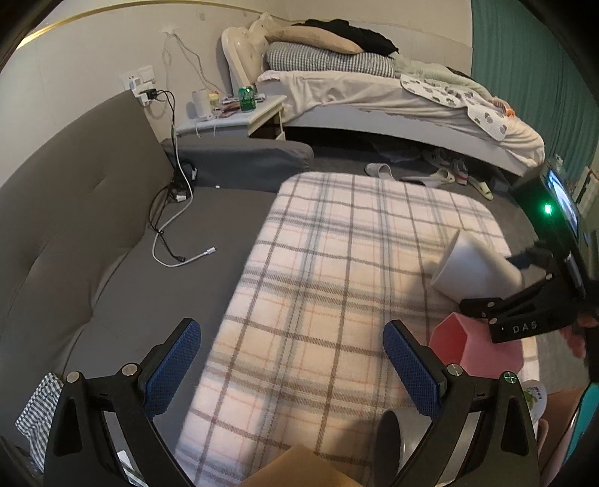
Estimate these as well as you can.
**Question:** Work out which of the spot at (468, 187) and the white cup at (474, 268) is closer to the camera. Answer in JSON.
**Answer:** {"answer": "white cup at (474, 268)"}

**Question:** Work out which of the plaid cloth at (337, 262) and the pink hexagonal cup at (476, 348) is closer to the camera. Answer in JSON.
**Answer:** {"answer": "pink hexagonal cup"}

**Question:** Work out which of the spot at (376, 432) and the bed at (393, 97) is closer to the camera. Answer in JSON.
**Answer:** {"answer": "spot at (376, 432)"}

